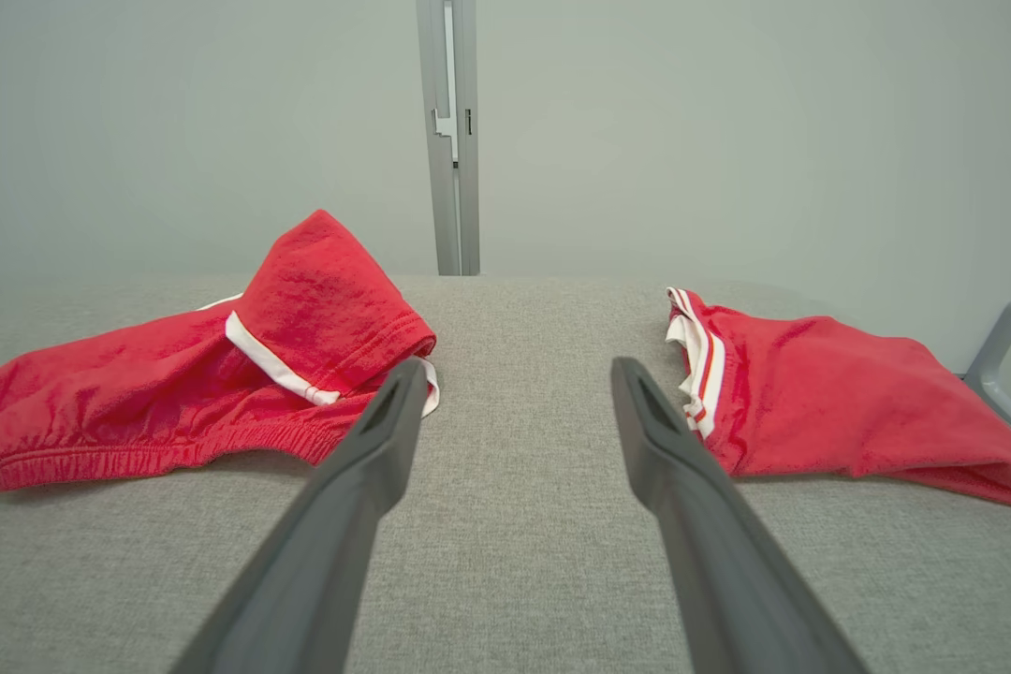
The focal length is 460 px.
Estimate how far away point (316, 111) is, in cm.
68.3
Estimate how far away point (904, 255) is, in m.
0.745
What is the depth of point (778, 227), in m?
0.740
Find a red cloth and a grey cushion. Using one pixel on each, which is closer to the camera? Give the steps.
Red cloth: pixel (146, 399), depth ≈ 24.5 cm
Grey cushion: pixel (66, 577), depth ≈ 19.8 cm
Compare the depths: 19.8 < 24.5
Closer to the camera: grey cushion
